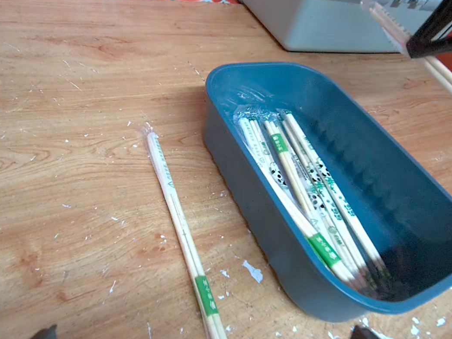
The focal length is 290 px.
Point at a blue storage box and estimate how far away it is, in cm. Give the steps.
Location: (416, 224)
Edge pixels: (270, 62), (407, 310)
Span in pixels = √((407 − 270)² + (310 − 62)²) = 283 px
True span ≈ 25.0 cm
Depth = focal length × true span ÷ span in pixels = 290 × 25.0 ÷ 283 = 25.6 cm
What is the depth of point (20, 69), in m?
0.328
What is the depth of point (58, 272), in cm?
20.6
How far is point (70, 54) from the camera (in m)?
0.365
